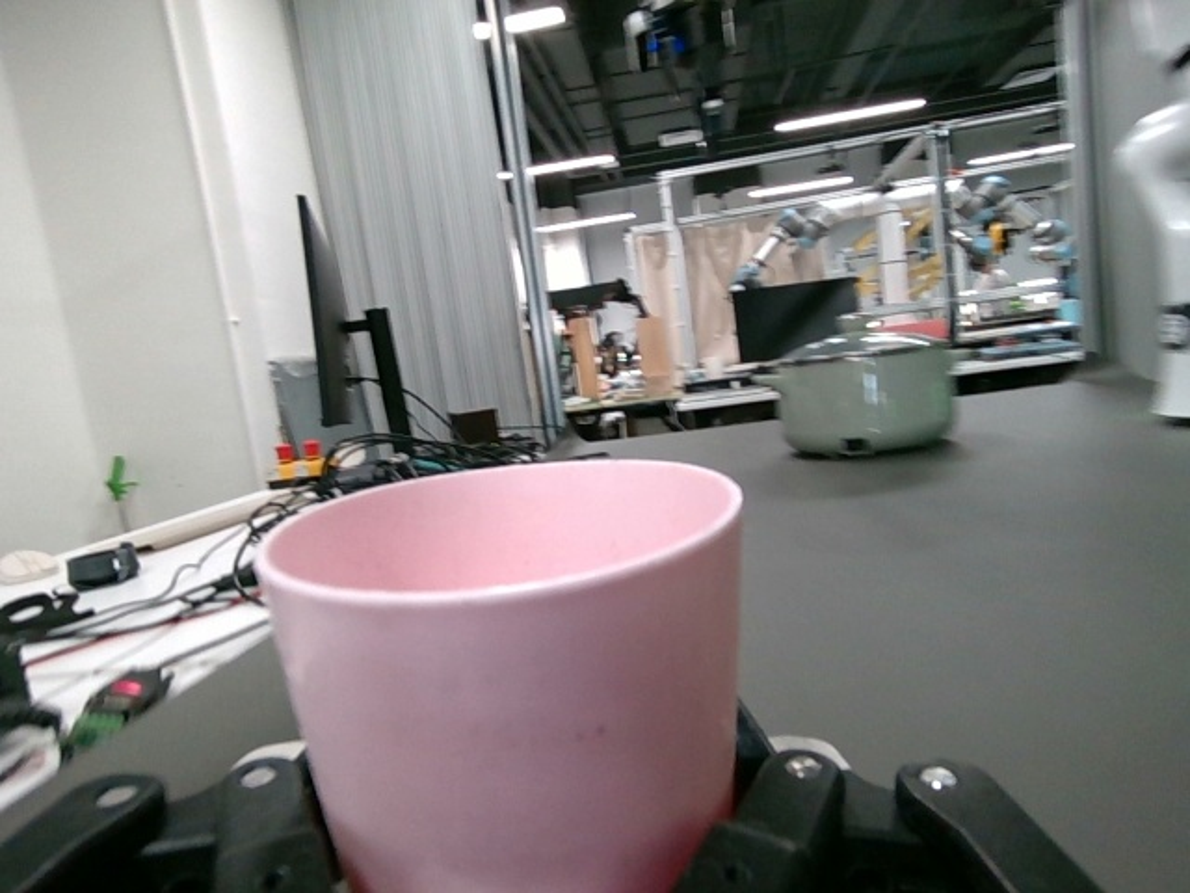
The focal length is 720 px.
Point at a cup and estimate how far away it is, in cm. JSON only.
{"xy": [502, 652], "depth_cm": 8.0}
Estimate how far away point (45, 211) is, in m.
2.435
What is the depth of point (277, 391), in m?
2.452
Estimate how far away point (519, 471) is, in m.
0.145
